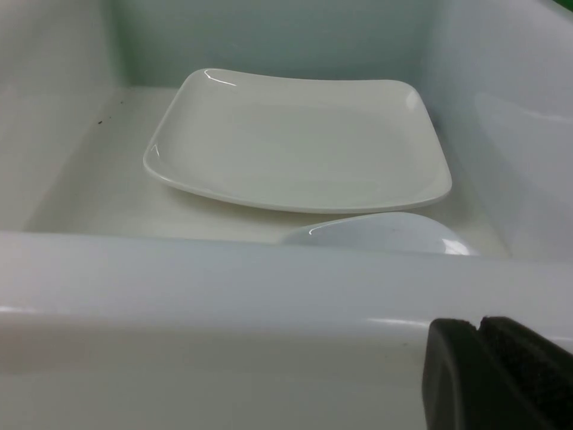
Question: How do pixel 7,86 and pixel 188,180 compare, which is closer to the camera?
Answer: Pixel 7,86.

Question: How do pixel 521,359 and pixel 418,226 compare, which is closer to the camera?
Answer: Pixel 521,359.

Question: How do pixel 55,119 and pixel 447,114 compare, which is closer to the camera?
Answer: Pixel 55,119.

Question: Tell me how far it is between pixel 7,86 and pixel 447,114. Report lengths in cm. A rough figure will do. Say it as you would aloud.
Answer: Thirty-seven centimetres.

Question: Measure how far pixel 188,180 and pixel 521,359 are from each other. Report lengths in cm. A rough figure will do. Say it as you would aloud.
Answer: Thirty-six centimetres.

